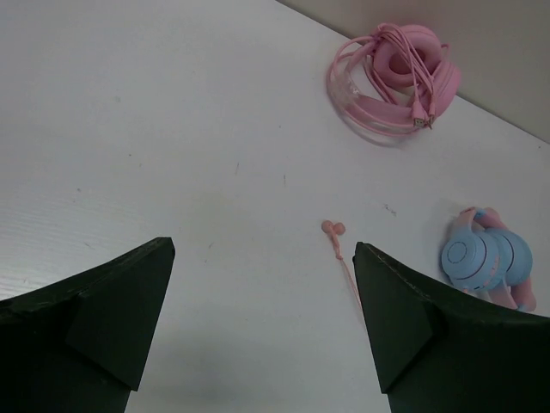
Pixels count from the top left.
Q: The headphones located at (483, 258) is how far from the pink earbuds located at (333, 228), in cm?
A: The actual distance between the pink earbuds located at (333, 228) and the headphones located at (483, 258) is close to 21.0 centimetres.
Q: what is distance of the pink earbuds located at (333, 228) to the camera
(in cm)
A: The camera is separated from the pink earbuds located at (333, 228) by 43.9 centimetres.
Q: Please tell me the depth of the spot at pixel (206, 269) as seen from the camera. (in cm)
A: From the viewpoint of this photo, the spot at pixel (206, 269) is 35.6 centimetres away.
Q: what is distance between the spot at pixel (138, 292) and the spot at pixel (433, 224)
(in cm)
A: The distance separating the spot at pixel (138, 292) and the spot at pixel (433, 224) is roughly 51.2 centimetres.
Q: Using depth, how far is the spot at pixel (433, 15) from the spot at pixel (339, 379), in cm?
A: Straight-line distance, the spot at pixel (433, 15) to the spot at pixel (339, 379): 56.0 centimetres.
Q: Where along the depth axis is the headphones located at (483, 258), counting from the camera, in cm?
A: The headphones located at (483, 258) appears at a camera distance of 45.1 centimetres.
